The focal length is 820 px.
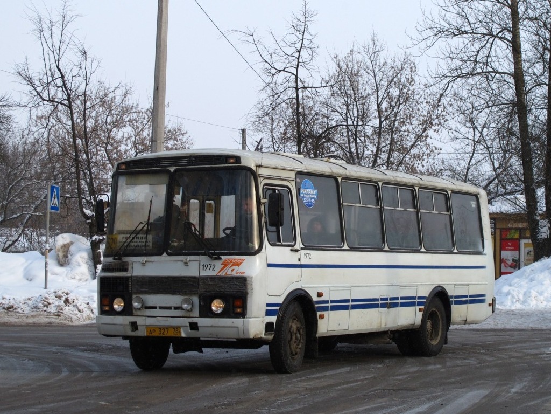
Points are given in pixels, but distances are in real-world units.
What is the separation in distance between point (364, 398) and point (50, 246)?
129 feet

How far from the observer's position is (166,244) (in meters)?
10.1

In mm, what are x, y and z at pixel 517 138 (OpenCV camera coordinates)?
(8311, -2339, 28062)

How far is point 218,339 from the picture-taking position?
999 cm

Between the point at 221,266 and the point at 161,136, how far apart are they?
7728mm

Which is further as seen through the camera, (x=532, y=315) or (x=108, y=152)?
(x=108, y=152)

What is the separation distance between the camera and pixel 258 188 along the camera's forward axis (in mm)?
10023

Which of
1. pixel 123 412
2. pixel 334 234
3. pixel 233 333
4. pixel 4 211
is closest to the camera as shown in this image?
pixel 123 412

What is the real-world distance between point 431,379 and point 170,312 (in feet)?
11.0

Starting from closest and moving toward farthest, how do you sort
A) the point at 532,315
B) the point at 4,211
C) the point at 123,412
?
1. the point at 123,412
2. the point at 532,315
3. the point at 4,211

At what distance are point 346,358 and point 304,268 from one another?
9.12ft

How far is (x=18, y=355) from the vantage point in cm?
1245

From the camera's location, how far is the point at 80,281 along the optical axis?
29.0m

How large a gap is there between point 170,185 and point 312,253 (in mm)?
2109

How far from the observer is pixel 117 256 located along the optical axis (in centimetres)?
1030

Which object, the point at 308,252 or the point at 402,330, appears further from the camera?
the point at 402,330

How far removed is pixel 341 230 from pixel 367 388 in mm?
2868

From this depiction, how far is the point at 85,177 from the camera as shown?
34.3 metres

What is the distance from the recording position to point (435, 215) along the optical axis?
14.0m

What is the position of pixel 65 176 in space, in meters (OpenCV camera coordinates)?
(-9.65, -1.40, 37.59)

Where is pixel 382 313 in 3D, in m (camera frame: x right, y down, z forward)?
(1.62, 1.60, 12.30)

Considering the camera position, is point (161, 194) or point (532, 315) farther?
point (532, 315)

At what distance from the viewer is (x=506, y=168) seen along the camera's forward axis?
2934cm
